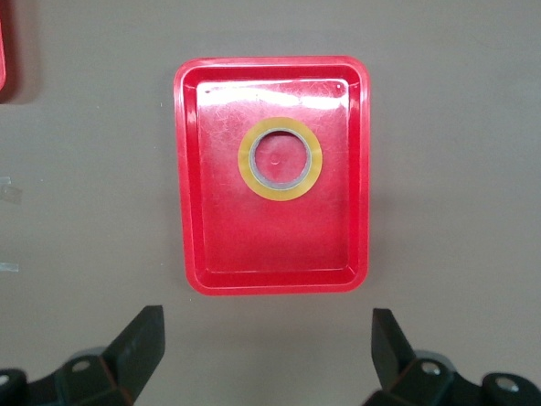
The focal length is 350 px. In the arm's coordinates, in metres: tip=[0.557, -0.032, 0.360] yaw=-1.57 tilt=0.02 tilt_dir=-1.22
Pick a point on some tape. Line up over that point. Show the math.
Tape: pixel (279, 191)
Going straight down, the gripper lands at: (281, 201)
Offset right in the picture ≈ -0.002 m
Offset up in the picture ≈ 0.021 m
Picture right, in the arm's axes = (cos(yaw), sin(yaw)) = (cos(-1.57), sin(-1.57)) = (0.001, -1.000)
Picture up, in the arm's axes = (-sin(yaw), cos(yaw)) = (1.000, 0.001)
Move = offset right × picture right + offset up × picture up = -0.002 × (0.001, -1.000) + 0.021 × (1.000, 0.001) = (0.021, 0.002) m
Goal = tip + move = (0.557, -0.032) + (0.021, 0.002) = (0.578, -0.030) m
Distance to move = √(0.021² + 0.002²) = 0.021 m
Lined up before the move (within 0.02 m)? 0.021 ≥ 0.02, so no
